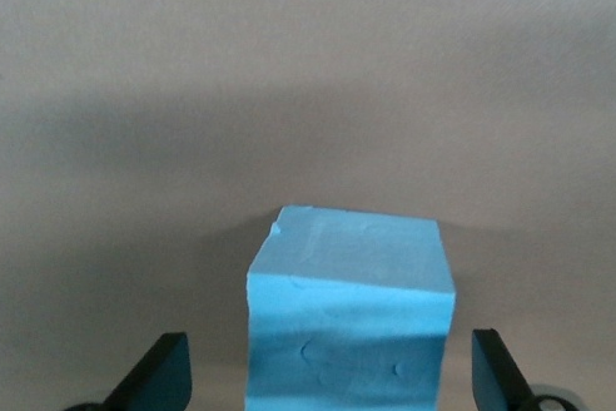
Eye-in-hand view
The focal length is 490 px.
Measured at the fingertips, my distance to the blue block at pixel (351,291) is 3.8 cm.
